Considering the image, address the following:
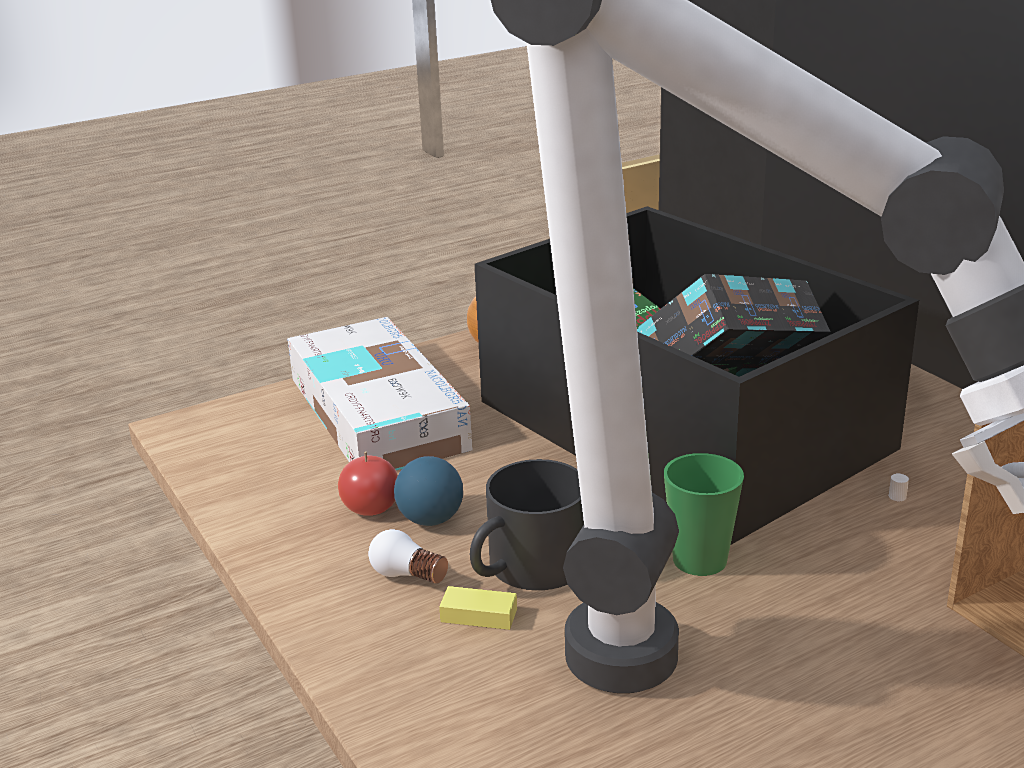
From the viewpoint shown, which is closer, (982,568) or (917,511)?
(982,568)

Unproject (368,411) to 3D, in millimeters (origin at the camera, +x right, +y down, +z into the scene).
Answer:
(-149, 29, 1311)

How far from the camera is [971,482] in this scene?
40.12 inches

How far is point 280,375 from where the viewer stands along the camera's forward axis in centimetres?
314.1

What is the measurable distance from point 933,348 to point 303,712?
1.148m

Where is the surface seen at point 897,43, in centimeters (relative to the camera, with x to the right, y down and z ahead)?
(46.4, -41.0, 151.6)

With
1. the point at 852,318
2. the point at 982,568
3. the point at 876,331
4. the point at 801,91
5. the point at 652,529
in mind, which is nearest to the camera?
the point at 801,91

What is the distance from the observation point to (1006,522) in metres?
1.069

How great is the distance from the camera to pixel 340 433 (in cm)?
133.7

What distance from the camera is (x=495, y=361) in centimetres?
138.9

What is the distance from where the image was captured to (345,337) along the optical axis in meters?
1.473

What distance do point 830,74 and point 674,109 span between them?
3.089 ft

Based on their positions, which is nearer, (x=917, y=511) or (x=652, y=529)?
(x=652, y=529)

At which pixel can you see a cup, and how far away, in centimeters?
(703,511), 109.1 centimeters

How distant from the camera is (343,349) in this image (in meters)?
1.444

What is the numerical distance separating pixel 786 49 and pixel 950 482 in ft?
2.291

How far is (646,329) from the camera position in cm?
124.5

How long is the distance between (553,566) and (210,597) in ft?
4.550

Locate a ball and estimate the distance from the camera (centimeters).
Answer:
[428, 491], 117.9 centimeters
